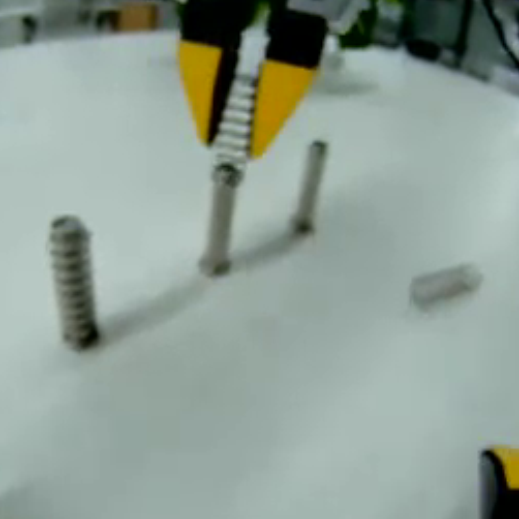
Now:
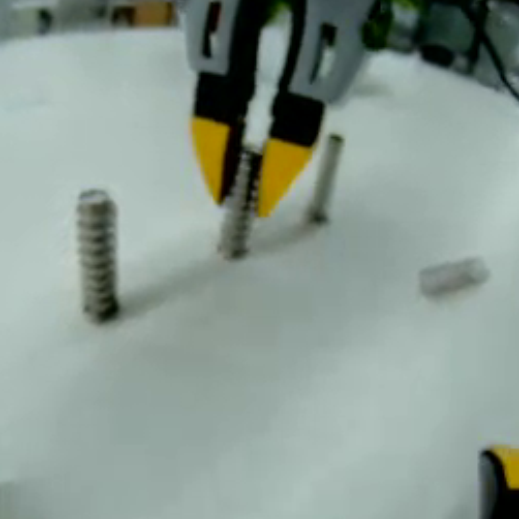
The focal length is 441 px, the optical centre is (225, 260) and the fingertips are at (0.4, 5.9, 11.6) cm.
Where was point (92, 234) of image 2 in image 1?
[66, 262]
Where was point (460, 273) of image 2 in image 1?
[453, 281]
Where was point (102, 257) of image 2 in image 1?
[78, 284]
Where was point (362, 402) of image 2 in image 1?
[353, 420]
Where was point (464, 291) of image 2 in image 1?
[458, 298]
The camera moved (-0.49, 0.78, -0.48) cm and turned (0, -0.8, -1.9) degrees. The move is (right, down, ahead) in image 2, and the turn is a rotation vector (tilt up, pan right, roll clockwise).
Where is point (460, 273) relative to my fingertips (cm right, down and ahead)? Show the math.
In image 1: (453, 281)
Lens distortion: too large to triangulate
Depth by eye ≈ 23.5 cm
Right of the camera ≈ 13.9 cm
Down from the camera ≈ 0.8 cm
Offset = (right, down, depth) - fingertips = (13.9, 0.8, 23.5) - (0.4, 5.9, 11.6) = (13.5, -5.1, 11.9) cm
Between the fingers? no
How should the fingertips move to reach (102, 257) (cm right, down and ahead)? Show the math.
In image 1: (78, 284)
Lens distortion: small
With the camera's turn undone = (78, 284) rotated by (0, 0.8, 1.9) degrees = (84, 279)
Disparity in y = 279 - 257 = 22 px
Pixels from centre = 279 - 260 = 19 px
Depth = (focal length × move down - pixels from centre × move ahead) / disparity = (441 × 0.78 - 19 × (-0.48)) / 22 = (343.98 - (-9.12)) / 22 = 353.1 / 22 = 16.1 cm
Right of the camera = (x - centre x) × depth / focal length = (102 - 225) × 16.1 / 441 = -4.5 cm
Down from the camera = (y - centre y) × depth / focal length = (257 - 260) × 16.1 / 441 = -0.1 cm
Offset = (right, down, depth) - fingertips = (-4.5, -0.1, 16.1) - (0.4, 5.9, 11.6) = (-4.9, -6.0, 4.5) cm
Between the fingers? no
